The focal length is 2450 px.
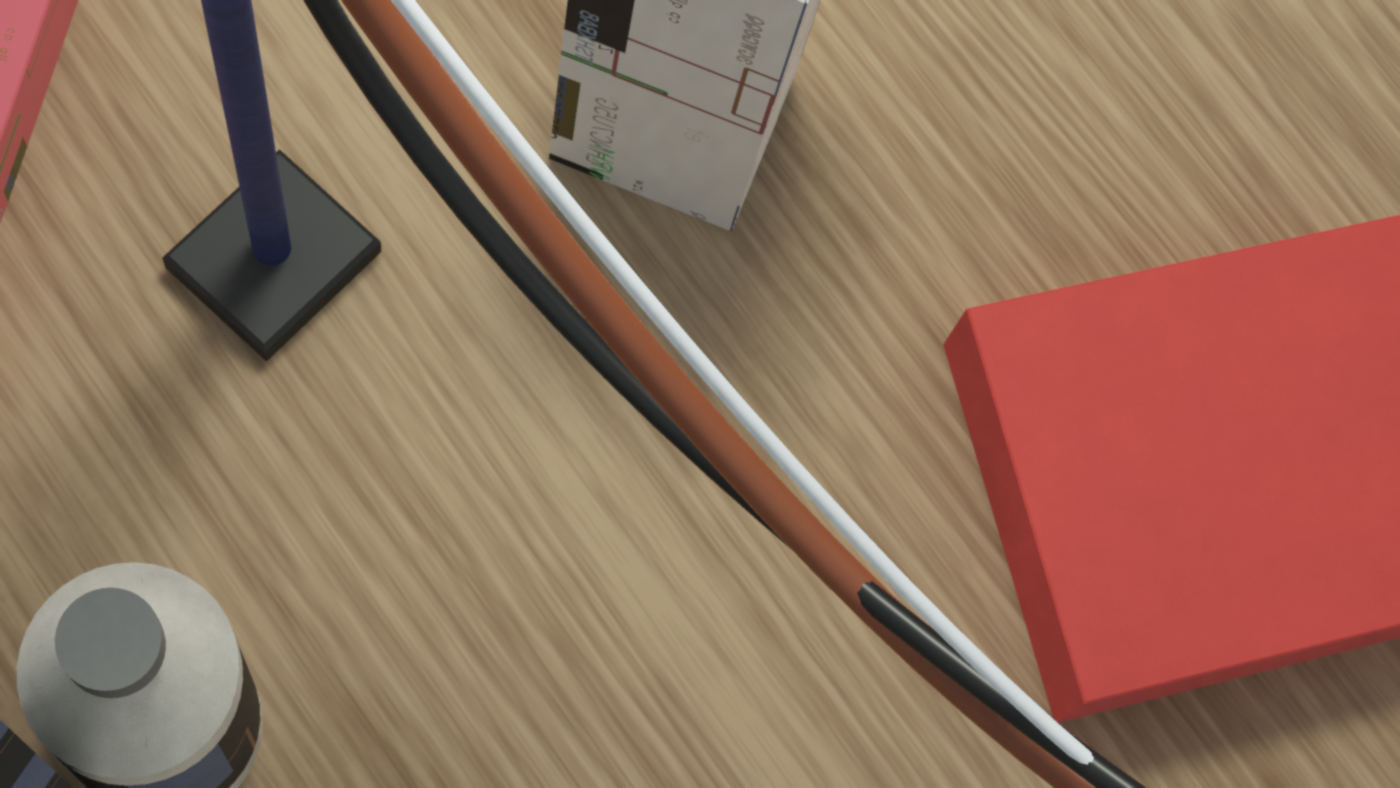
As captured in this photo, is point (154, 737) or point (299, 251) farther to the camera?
point (299, 251)

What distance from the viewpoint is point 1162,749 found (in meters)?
0.89

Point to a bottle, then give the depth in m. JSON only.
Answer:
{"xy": [140, 682], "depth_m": 0.703}

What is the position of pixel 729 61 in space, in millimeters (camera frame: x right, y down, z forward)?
(10, -108, 795)

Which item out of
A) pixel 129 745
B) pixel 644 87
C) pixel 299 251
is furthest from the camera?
pixel 299 251

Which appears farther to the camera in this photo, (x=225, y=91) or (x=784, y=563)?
(x=784, y=563)

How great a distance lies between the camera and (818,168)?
3.083ft

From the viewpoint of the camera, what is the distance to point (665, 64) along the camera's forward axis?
32.09 inches

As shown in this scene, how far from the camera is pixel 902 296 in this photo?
0.93 metres

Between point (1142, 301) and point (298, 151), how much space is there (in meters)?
0.32

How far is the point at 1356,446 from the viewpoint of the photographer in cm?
88.3

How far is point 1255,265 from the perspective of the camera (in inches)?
35.39

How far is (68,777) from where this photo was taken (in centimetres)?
84.6

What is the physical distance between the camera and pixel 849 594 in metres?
0.67

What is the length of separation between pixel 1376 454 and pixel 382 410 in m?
0.36

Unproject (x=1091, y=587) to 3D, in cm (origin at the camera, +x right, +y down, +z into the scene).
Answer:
(13.7, 6.8, 85.7)

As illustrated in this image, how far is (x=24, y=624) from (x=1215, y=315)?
44.0 centimetres

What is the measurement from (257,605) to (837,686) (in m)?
0.21
